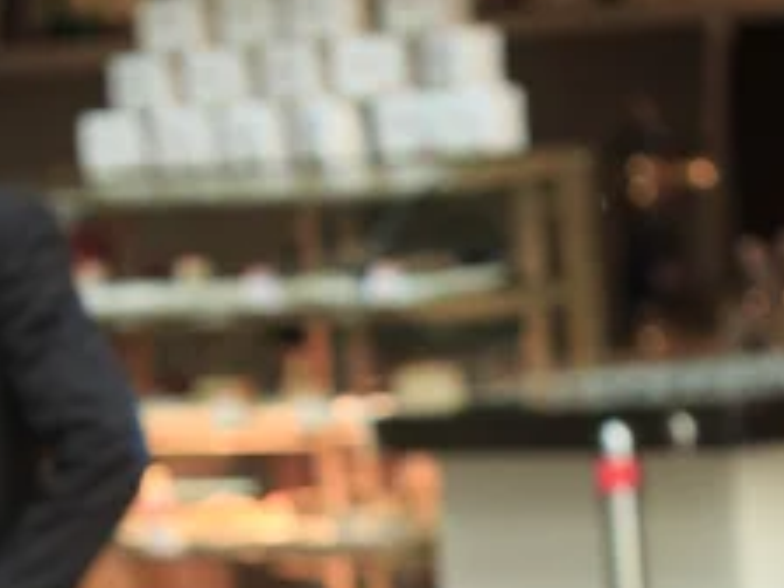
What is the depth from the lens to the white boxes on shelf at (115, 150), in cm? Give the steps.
Opposite edges: (112, 109), (113, 182)
Physical size parallel to the image plane: about 17.7 cm
Size in pixels = sqrt((113 - 112)^2 + (182 - 109)^2) = 73 px
Focal length: about 3850 px
Depth = focal length * physical size / size in pixels = 3850 * 17.7 / 73 = 933.5 cm
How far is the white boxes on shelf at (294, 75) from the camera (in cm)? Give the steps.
Opposite edges: (254, 71), (324, 71)
Physical size parallel to the image plane: about 16.5 cm
Size in pixels = 324 - 254 = 70 px
Depth = focal length * physical size / size in pixels = 3850 * 16.5 / 70 = 907.5 cm
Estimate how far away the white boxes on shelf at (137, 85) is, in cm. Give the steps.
Opposite edges: (105, 85), (176, 85)
Physical size parallel to the image plane: about 17.2 cm
Size in pixels = 176 - 105 = 71 px
Depth = focal length * physical size / size in pixels = 3850 * 17.2 / 71 = 932.7 cm
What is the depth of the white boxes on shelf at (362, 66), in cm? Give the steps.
Opposite edges: (325, 66), (408, 66)
Physical size parallel to the image plane: about 19.2 cm
Size in pixels = 408 - 325 = 83 px
Depth = focal length * physical size / size in pixels = 3850 * 19.2 / 83 = 890.6 cm
